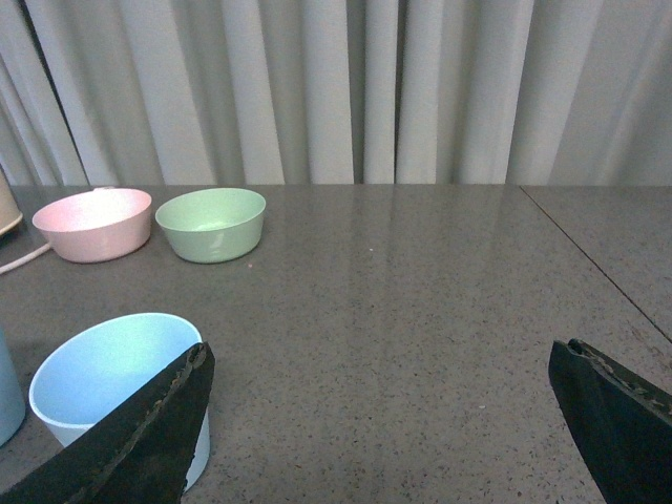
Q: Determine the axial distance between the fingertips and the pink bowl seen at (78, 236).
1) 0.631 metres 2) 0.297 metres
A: 2)
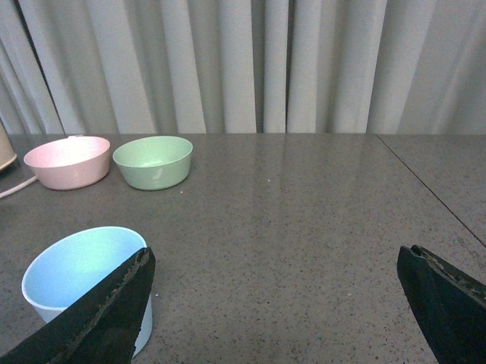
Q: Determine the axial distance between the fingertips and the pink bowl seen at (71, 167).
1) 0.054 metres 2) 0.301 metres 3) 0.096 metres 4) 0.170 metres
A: 2)
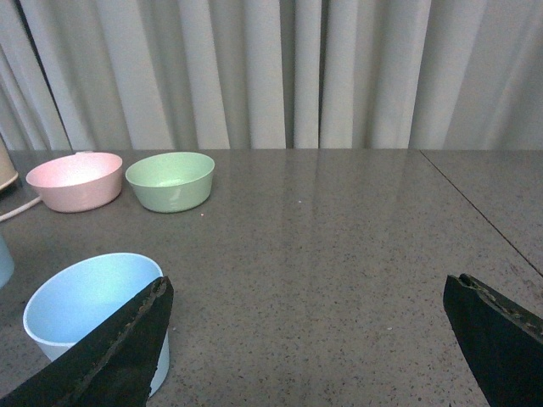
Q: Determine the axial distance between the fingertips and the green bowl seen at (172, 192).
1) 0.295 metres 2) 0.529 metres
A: 1)
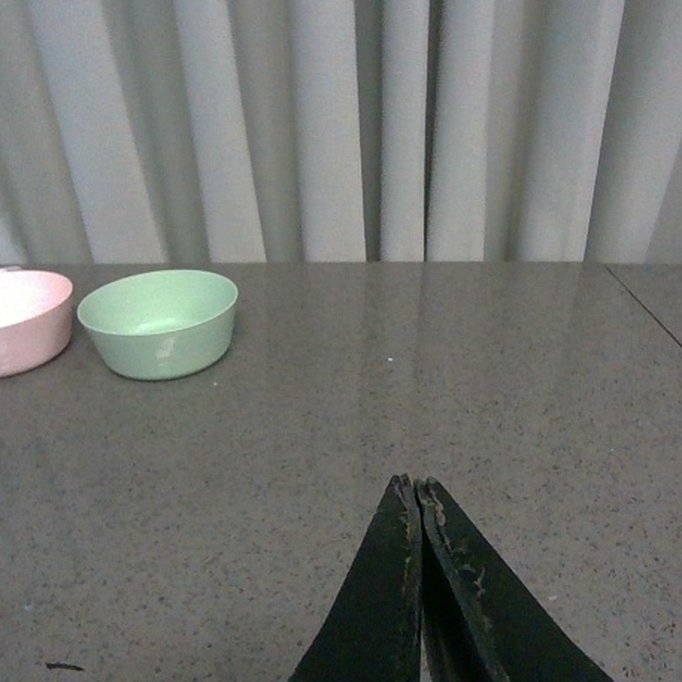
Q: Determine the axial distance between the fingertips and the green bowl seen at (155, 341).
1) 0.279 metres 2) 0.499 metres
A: 1)
